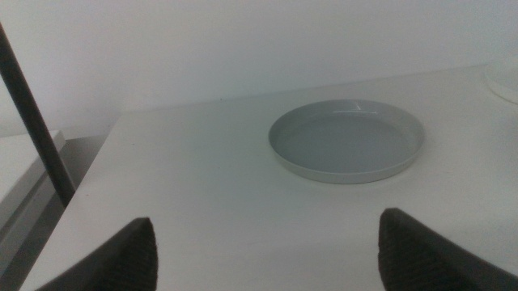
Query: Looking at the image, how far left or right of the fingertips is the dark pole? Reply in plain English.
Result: Roughly 10.0 inches to the left.
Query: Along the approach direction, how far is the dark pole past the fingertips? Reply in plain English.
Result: 10.8 inches more.
